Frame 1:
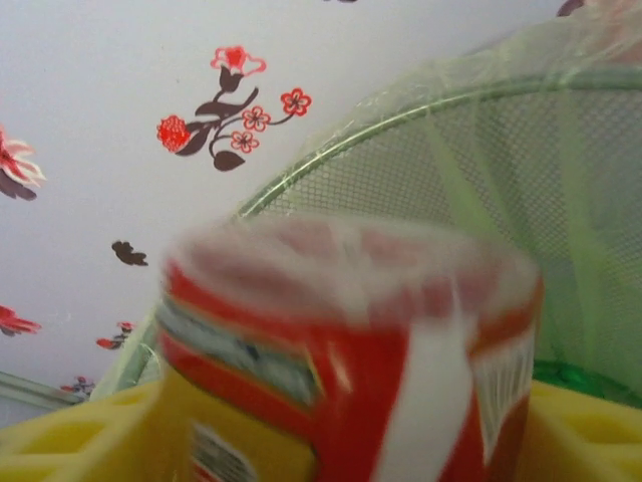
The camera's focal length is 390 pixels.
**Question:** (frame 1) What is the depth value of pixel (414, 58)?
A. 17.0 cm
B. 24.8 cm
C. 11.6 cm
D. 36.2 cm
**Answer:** B.

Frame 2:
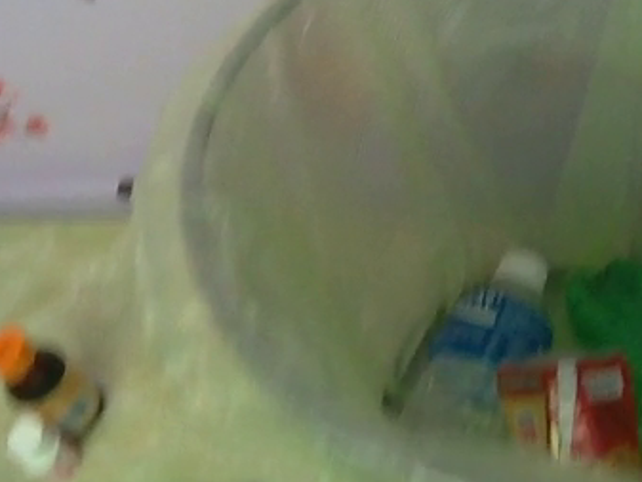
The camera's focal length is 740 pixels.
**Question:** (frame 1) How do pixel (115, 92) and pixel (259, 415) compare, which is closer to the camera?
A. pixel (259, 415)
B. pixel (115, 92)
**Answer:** A.

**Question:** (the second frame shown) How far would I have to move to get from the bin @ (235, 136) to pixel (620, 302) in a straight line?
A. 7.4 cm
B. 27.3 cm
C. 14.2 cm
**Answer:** B.

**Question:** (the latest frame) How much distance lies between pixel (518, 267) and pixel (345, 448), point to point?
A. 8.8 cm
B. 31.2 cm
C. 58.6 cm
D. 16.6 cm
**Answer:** B.

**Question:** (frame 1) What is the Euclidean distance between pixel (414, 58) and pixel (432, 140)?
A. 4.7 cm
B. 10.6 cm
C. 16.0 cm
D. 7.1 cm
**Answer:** B.

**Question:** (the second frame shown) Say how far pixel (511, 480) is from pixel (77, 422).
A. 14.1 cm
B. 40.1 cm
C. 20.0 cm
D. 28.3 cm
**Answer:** B.

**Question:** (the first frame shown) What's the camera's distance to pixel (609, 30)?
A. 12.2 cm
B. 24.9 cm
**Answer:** A.

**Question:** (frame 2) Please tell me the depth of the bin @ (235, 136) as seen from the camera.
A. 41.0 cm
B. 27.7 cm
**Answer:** B.

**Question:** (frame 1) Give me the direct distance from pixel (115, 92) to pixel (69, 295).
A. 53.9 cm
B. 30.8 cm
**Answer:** B.

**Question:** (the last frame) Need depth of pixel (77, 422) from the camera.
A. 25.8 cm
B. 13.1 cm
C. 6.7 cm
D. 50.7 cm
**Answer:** D.

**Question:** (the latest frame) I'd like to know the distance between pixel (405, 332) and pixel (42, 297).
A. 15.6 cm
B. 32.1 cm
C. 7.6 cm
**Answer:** B.

